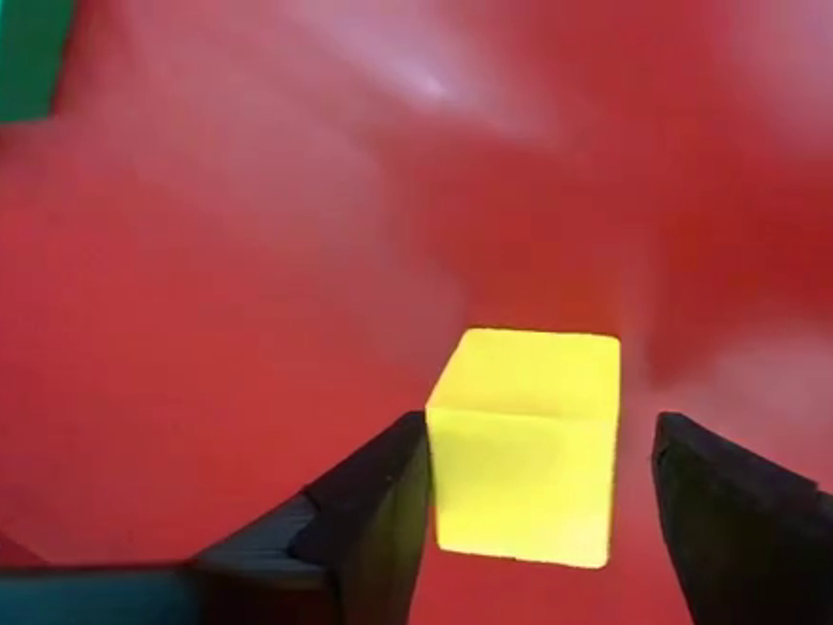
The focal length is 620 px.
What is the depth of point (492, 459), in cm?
9.7
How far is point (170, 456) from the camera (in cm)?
16.0
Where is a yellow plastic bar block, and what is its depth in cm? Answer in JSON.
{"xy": [524, 403], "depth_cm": 9.8}
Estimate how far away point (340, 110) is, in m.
0.114
